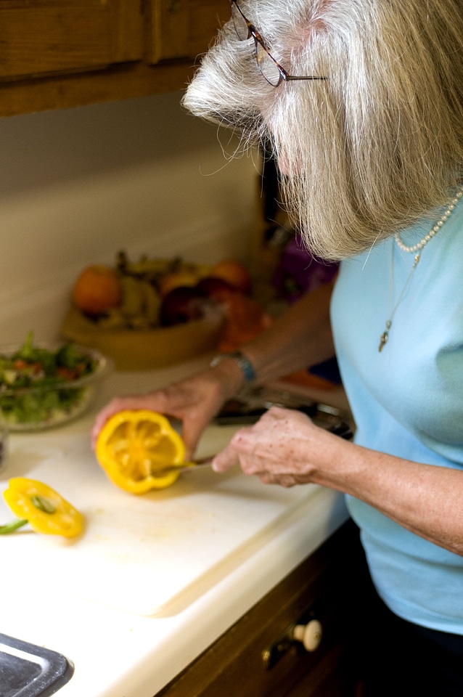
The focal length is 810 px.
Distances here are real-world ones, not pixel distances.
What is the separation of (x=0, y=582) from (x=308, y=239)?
519mm

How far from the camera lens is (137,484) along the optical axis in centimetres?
109

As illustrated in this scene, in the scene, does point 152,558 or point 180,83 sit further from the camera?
point 180,83

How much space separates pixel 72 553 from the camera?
3.19ft

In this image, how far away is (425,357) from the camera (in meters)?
0.89

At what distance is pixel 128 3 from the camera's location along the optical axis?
41.1 inches

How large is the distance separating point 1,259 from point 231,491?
0.58 meters

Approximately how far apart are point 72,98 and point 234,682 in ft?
2.42

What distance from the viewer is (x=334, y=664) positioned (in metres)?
1.25

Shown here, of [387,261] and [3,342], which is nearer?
[387,261]

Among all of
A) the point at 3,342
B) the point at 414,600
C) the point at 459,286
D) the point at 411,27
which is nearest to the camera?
the point at 411,27

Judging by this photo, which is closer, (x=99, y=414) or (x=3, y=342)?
(x=99, y=414)

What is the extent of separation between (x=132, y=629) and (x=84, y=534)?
199 millimetres

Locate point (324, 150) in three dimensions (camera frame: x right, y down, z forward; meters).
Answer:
(0.09, -0.18, 0.75)

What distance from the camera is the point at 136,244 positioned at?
1660mm

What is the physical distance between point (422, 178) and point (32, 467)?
2.33ft

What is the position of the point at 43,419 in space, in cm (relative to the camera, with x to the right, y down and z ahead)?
(-29, 11, 125)

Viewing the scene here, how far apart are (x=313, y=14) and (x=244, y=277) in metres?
1.01

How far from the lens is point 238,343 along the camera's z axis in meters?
1.54

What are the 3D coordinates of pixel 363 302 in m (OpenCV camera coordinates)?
(0.17, -0.06, 1.04)

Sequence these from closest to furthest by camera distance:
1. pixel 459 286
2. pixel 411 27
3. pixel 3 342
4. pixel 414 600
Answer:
pixel 411 27 → pixel 459 286 → pixel 414 600 → pixel 3 342

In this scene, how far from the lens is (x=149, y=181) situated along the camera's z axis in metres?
1.65

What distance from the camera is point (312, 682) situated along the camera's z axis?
3.87 feet
